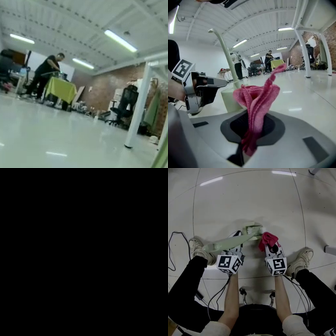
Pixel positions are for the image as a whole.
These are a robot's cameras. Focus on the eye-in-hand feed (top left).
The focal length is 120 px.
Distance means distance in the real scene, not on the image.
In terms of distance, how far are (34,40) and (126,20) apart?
4505mm

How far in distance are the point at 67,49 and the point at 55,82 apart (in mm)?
3707

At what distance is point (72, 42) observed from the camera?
5245 mm

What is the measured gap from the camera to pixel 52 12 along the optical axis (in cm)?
387.2

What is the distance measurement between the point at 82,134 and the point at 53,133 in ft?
0.871

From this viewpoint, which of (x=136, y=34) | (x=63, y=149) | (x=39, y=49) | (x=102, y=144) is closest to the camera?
(x=63, y=149)

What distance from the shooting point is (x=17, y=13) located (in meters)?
4.214

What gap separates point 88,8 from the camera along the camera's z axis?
330.2 centimetres

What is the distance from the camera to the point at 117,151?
0.659 m

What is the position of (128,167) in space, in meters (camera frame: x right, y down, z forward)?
(0.200, 0.371, 0.426)

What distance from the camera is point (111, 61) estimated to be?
578.4cm

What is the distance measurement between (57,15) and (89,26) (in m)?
1.130

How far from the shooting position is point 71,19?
3.755 m

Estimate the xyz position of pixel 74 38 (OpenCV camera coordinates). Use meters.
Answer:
(-0.417, -1.936, 5.064)

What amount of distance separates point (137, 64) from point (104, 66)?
2259 mm

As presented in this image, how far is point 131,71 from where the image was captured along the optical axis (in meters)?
4.376

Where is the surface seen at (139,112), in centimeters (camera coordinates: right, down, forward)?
(42.0, 20.5, 82.5)

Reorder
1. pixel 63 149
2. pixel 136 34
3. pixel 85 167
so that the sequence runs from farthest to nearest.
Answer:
pixel 136 34
pixel 63 149
pixel 85 167

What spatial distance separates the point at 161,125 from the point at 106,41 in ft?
11.492

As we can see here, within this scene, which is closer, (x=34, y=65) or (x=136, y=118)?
(x=136, y=118)

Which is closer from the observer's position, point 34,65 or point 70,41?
point 70,41

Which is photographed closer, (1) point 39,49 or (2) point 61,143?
(2) point 61,143

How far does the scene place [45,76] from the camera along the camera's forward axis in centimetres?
307.9
